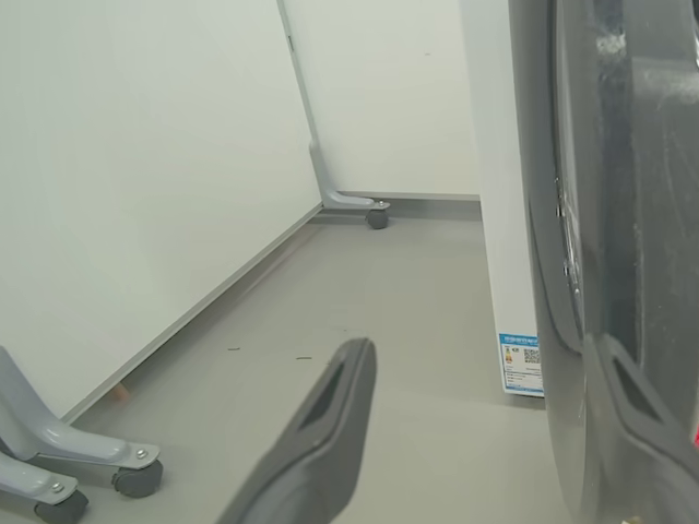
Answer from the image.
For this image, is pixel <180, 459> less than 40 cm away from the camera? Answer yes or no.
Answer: No.
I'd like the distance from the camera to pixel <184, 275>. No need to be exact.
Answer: The estimated depth of pixel <184, 275> from the camera is 109 cm.
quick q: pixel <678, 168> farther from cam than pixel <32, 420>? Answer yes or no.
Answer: No.
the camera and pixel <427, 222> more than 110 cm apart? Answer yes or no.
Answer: Yes.
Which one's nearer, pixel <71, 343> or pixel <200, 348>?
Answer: From the camera's viewpoint, the closer of pixel <71, 343> and pixel <200, 348> is pixel <71, 343>.
